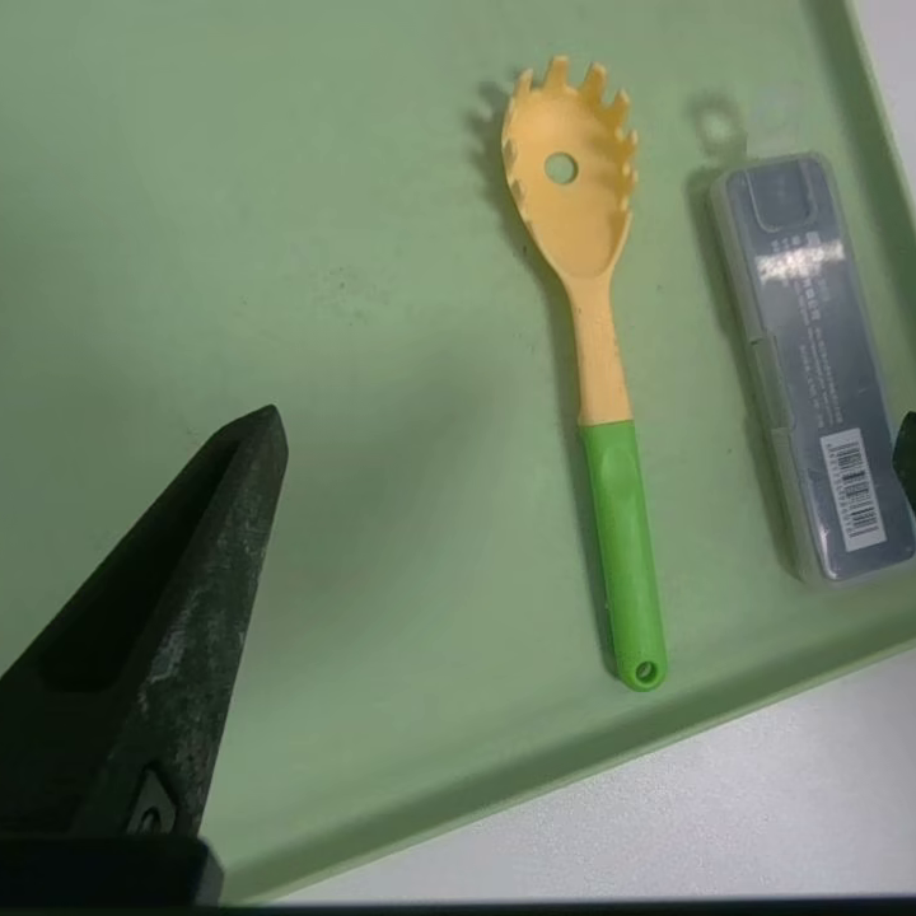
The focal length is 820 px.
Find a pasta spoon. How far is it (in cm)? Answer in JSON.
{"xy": [598, 368], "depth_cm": 22.8}
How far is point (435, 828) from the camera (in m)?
0.23
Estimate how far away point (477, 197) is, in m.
0.24
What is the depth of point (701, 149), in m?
0.25
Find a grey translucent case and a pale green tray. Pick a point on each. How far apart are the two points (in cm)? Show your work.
Grey translucent case: pixel (814, 368), depth: about 23.6 cm
Pale green tray: pixel (38, 256), depth: about 21.9 cm
Difference in the image plane: about 21.6 cm
Depth difference = 23.6 - 21.9 = 1.7 cm
Straight-line distance = sqrt(difference in the image plane^2 + depth difference^2) = sqrt(21.6^2 + 1.7^2) = 21.7 cm
